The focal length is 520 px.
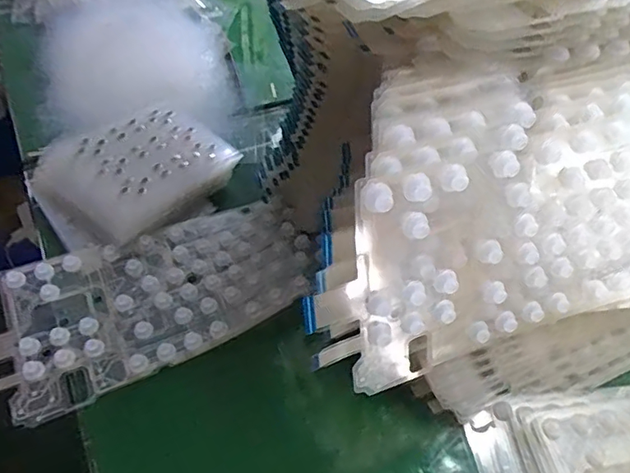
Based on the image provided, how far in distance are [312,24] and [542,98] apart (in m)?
0.137

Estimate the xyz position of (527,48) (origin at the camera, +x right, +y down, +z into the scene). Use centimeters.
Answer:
(10.3, -9.1, 24.6)

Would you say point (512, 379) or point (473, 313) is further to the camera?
point (512, 379)

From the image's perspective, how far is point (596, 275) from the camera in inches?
11.77

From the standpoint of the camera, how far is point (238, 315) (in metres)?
0.373

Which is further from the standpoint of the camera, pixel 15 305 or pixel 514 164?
pixel 15 305

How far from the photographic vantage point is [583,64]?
10.35 inches

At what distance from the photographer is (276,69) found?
580 millimetres

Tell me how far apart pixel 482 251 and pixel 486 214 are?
0.020 metres

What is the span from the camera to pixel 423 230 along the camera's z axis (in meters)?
0.226

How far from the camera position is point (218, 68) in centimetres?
61.1

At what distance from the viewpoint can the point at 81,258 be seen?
406mm

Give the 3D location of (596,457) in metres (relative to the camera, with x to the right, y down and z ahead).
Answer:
(0.166, 0.130, 0.290)

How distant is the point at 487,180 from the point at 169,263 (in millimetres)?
263

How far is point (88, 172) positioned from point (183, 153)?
0.260 ft

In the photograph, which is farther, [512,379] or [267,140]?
[267,140]

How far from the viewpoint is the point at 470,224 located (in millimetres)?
244

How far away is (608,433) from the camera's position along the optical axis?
11.86 inches

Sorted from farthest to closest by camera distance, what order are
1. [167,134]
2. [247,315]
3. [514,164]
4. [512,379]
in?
1. [167,134]
2. [247,315]
3. [512,379]
4. [514,164]

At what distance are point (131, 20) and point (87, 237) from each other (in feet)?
1.141

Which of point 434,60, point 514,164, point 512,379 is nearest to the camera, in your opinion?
point 514,164

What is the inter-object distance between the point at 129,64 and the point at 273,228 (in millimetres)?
343

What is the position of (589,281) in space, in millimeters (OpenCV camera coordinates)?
(165, 27, 300)
